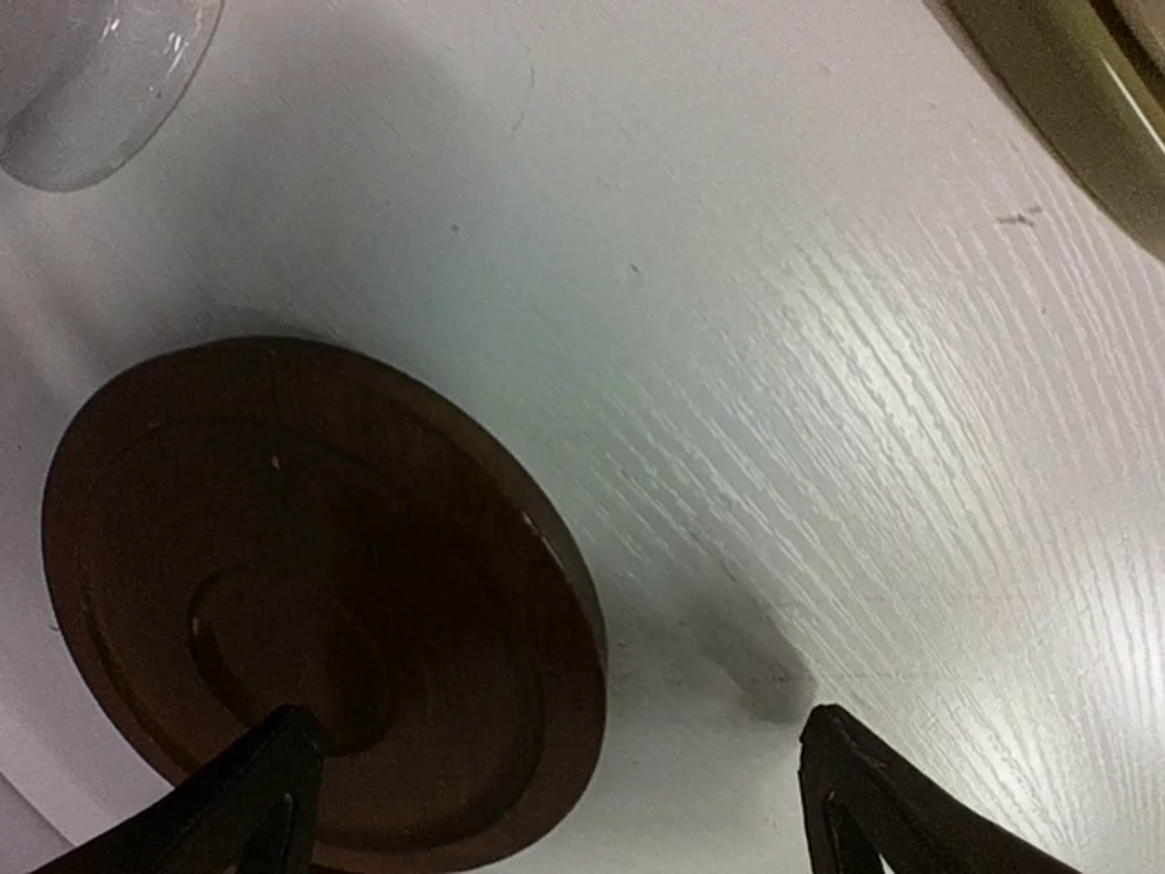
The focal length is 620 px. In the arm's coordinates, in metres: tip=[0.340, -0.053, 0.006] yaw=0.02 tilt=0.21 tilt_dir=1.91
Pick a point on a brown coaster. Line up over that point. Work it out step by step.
Brown coaster: at (319, 610)
Spot straight below the gripper: (563, 748)
Gap right in the image ≈ -0.039 m
Gap up in the image ≈ 0.024 m
Image right, in the arm's axes = (cos(yaw), sin(yaw)) = (cos(0.02), sin(0.02)) = (1.000, 0.020)
Image up, in the arm's axes = (-sin(yaw), cos(yaw)) = (-0.020, 1.000)
Move = gap right × image right + gap up × image up = -0.039 × (1.000, 0.020) + 0.024 × (-0.020, 1.000) = (-0.039, 0.023) m
New position = tip + move = (0.340, -0.053) + (-0.039, 0.023) = (0.301, -0.030) m
Length of the move = √((-0.039)² + 0.023²) = 0.045 m
Lined up before the move (within 0.02 m)? 0.045 ≥ 0.02, so no
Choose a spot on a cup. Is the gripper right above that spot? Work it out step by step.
Cup: at (82, 75)
Spot straight below the gripper: (563, 748)
Gap right in the image ≈ -0.087 m
Gap up in the image ≈ 0.117 m
Image right, in the arm's axes = (cos(yaw), sin(yaw)) = (cos(0.02), sin(0.02)) = (1.000, 0.020)
Image up, in the arm's axes = (-sin(yaw), cos(yaw)) = (-0.020, 1.000)
Move = gap right × image right + gap up × image up = -0.087 × (1.000, 0.020) + 0.117 × (-0.020, 1.000) = (-0.089, 0.115) m
New position = tip + move = (0.340, -0.053) + (-0.089, 0.115) = (0.251, 0.062) m
Length of the move = √((-0.089)² + 0.115²) = 0.145 m
Lined up (within 0.02 m)? 0.145 ≥ 0.02, so no
